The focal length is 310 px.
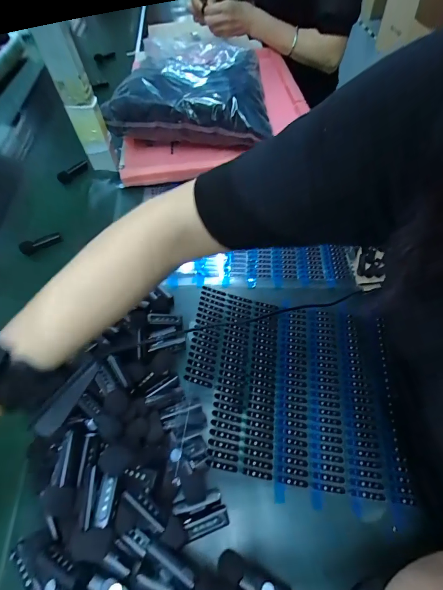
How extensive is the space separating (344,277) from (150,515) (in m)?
0.354

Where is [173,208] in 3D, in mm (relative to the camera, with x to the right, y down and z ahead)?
(-36, -65, 234)

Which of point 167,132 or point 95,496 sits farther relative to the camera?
point 167,132

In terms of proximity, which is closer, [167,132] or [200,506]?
[200,506]

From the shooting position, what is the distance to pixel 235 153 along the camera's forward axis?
0.587 meters

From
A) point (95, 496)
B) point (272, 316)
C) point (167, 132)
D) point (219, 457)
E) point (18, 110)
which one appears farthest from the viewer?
point (18, 110)

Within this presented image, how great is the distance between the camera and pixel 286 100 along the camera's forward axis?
81.5 cm

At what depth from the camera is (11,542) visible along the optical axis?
0.281m

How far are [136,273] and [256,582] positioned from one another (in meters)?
0.271

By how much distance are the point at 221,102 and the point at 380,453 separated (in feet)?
1.806

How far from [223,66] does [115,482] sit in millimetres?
646

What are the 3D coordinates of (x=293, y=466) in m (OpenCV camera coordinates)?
(0.071, 0.170, 0.307)

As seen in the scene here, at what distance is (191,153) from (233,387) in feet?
1.452

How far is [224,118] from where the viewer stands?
0.535 meters

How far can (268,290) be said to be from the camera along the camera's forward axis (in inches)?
16.80

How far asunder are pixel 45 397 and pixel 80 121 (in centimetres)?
45.7

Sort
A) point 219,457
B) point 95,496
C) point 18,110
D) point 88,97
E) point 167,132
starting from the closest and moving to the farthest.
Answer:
point 95,496 < point 219,457 < point 88,97 < point 167,132 < point 18,110

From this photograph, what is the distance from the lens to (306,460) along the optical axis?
1.029 ft

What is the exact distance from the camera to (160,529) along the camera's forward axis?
0.833 feet

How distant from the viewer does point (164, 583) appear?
23.8 cm

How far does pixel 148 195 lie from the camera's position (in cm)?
58.8

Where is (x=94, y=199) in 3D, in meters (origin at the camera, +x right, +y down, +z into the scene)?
(-0.238, -0.180, 0.585)

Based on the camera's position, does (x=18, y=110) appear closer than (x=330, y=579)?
No
